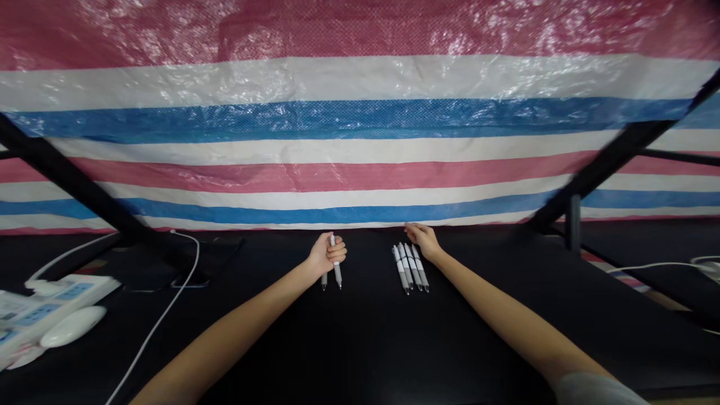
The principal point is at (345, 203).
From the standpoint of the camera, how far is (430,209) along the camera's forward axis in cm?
42.5

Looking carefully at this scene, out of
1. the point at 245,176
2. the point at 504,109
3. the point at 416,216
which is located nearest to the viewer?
the point at 504,109

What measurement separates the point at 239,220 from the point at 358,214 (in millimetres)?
294

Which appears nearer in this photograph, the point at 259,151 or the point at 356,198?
the point at 259,151

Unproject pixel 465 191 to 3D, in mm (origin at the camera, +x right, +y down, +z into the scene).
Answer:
(266, -34, 394)

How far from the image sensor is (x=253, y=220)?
0.43m

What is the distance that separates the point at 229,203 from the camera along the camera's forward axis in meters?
0.39

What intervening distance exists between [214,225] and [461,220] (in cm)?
65.9

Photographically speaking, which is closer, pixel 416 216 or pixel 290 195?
pixel 290 195

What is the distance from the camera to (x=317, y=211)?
0.41 m

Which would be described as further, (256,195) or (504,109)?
(256,195)

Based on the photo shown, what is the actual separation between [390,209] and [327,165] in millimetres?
197

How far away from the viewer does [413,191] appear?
1.252ft

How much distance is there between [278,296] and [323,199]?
239mm

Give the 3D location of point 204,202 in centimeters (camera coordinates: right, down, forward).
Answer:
(-31.3, -0.1, 39.4)

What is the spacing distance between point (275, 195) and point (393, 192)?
246 mm

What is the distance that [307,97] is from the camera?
0.24 metres

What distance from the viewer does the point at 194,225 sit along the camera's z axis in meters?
0.48

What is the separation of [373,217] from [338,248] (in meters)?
0.13

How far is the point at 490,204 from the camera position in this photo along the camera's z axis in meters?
0.44

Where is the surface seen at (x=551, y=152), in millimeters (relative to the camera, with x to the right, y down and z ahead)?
(406, -131, 349)

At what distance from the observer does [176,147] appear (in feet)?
1.07

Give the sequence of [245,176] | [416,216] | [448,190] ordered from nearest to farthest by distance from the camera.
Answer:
[245,176] → [448,190] → [416,216]
